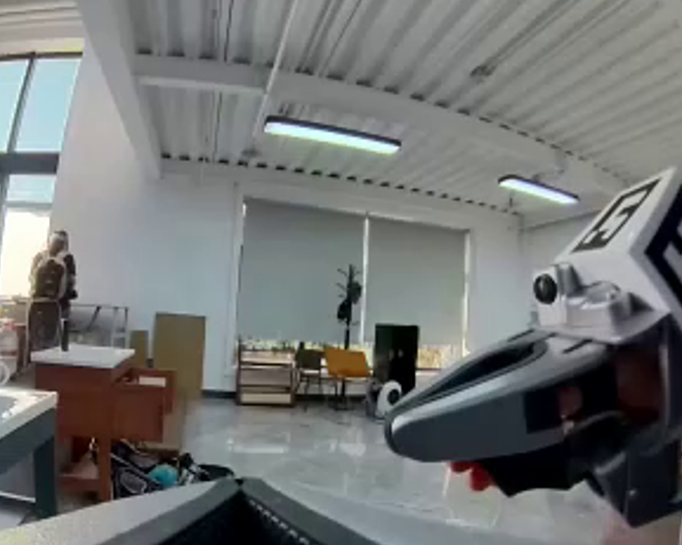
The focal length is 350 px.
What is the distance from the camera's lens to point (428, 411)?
161mm

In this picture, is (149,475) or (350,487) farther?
(350,487)

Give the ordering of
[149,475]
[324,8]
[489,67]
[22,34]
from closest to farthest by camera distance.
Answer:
[149,475]
[324,8]
[489,67]
[22,34]

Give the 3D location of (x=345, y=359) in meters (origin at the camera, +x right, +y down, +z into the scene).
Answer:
(0.069, 0.942, 3.850)

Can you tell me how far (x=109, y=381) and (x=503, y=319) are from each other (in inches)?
226.55

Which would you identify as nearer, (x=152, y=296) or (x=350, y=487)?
(x=350, y=487)

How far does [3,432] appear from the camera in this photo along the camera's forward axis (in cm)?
45.1

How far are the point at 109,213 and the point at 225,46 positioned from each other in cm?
254.3

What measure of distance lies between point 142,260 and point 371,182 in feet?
10.45

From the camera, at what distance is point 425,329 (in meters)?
5.25

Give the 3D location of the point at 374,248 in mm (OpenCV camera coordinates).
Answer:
(459, -328, 5056)

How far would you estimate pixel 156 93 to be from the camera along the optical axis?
2686mm

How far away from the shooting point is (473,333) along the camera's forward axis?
214.88 inches

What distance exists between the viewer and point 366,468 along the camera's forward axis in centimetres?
245.4

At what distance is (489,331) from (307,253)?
3.14 metres

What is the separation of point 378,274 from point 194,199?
264.6cm

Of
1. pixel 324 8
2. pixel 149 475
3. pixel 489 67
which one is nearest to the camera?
pixel 149 475

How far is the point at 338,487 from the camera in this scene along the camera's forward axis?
2108 mm

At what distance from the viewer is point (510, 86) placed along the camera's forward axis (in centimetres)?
269.2

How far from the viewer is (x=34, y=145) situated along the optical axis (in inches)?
141.20

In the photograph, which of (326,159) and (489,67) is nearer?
(489,67)

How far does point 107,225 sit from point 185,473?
323.2cm

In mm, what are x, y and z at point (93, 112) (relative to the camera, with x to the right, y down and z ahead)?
(-2993, -2144, 3632)
